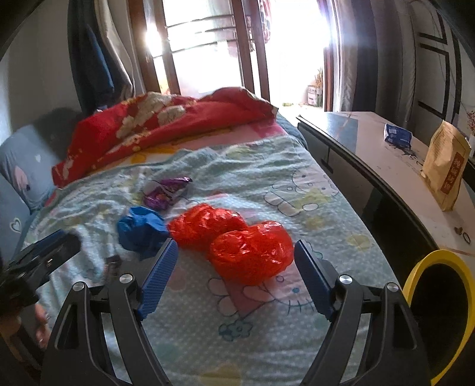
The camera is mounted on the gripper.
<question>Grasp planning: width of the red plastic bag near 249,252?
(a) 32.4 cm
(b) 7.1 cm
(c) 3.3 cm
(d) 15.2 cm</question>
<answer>b</answer>
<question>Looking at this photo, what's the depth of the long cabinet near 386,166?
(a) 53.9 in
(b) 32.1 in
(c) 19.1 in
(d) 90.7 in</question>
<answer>c</answer>
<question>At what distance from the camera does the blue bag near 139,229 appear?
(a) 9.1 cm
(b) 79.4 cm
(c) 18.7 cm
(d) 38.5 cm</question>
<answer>c</answer>
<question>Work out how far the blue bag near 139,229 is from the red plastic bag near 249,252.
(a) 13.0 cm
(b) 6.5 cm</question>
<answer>a</answer>
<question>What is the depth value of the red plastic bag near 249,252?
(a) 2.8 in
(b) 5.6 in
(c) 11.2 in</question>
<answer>b</answer>
